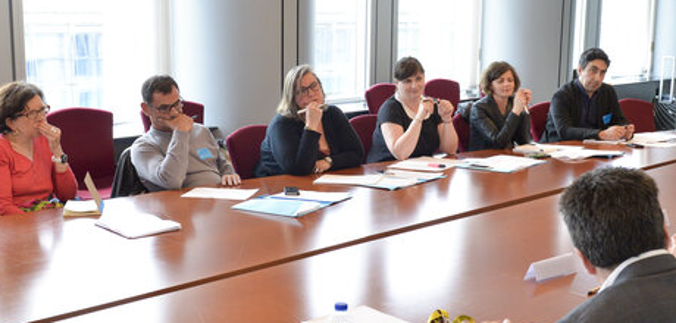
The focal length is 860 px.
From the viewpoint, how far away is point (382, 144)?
5159mm

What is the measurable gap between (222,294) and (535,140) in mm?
4369

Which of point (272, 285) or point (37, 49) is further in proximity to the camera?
point (37, 49)

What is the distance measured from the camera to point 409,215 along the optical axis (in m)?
3.49

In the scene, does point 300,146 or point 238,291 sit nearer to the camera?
point 238,291

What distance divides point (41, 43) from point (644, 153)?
3.88 m

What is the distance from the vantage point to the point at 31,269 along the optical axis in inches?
107

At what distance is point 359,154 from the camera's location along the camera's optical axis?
15.6 feet

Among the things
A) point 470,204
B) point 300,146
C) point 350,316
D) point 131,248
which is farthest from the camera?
point 300,146

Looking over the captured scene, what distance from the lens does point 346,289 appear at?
252cm

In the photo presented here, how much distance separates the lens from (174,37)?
622 centimetres

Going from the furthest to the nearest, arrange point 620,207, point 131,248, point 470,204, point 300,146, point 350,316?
point 300,146 > point 470,204 > point 131,248 > point 350,316 > point 620,207

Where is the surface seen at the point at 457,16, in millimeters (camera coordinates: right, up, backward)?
(1195, 1442, -8643)

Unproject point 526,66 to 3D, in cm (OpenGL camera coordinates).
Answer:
(186, 93, -854)

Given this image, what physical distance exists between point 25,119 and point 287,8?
2.88 m

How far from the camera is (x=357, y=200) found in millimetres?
3775

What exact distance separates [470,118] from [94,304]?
3.68 m

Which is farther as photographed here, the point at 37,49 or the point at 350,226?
the point at 37,49

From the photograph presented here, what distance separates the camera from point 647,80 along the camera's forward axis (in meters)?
11.0

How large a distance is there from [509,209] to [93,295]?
1884mm

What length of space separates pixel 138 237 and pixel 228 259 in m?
0.47

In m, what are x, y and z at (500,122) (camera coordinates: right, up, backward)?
(1.06, 0.25, -5.66)

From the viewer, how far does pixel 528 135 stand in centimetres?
565
